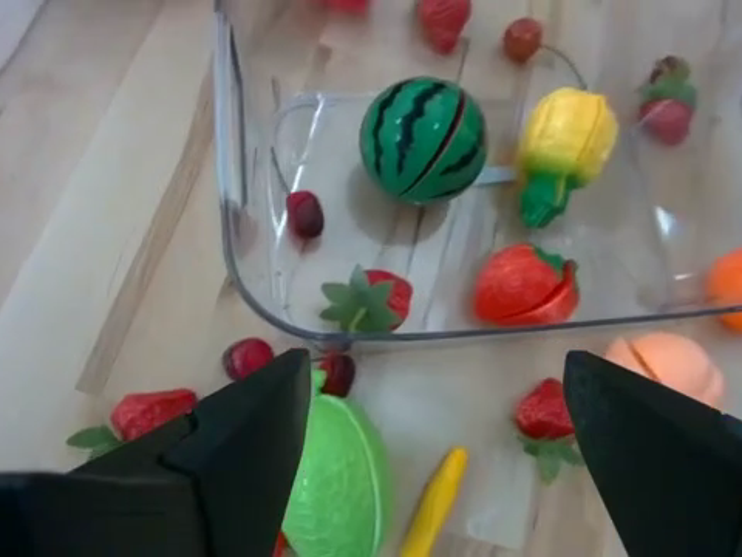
Suppose a bug flipped the camera feed horizontally. Would the striped watermelon then show up to the right or left of the red fruit located at (144, 410)?
left

If the image were rotated 180 degrees in its own plane, which side of the red fruit located at (144, 410) would the striped watermelon be on, left or right?
left

